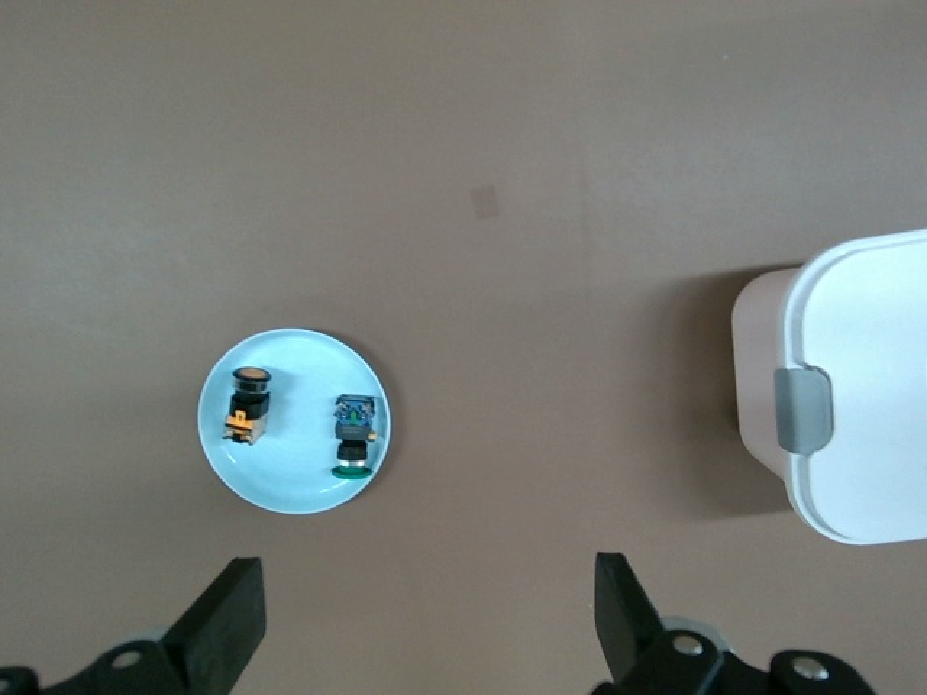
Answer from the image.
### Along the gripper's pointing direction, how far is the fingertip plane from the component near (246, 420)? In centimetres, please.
35.8cm.

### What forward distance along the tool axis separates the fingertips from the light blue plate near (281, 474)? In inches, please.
15.6in.

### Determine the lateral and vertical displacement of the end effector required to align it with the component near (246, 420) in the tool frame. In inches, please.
7.8in to the left, then 1.3in down.

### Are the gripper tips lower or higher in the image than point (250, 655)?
Higher.

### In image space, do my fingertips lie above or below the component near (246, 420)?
Below.

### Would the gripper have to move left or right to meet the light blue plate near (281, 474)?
Left.

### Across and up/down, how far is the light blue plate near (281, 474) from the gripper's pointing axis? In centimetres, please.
17.9cm to the left, then 9.5cm down.

